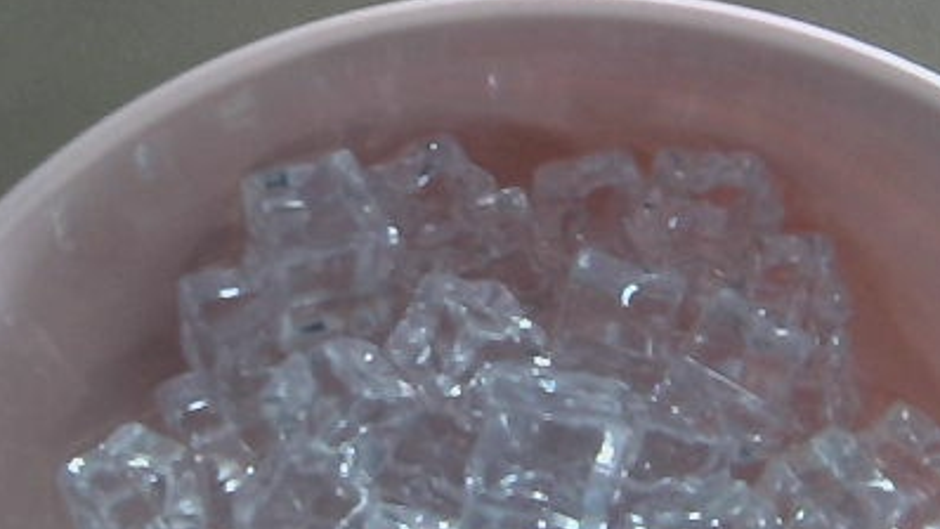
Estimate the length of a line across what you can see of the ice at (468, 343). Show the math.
Actual size ≈ 2.2 cm
Edges: (438, 396), (502, 286)
Apparent size = √((502 − 438)² + (396 − 286)²) = 127 px
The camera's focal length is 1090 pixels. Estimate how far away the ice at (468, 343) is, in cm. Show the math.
Distance = focal length × actual size ÷ apparent size = 1090 × 2.2 ÷ 127 = 18.9 cm
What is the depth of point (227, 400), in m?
0.194
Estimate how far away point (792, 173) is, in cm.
17.2
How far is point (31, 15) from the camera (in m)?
0.237
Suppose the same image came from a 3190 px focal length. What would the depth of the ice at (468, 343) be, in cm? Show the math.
Distance = focal length × actual size ÷ apparent size = 3190 × 2.2 ÷ 127 = 55.3 cm
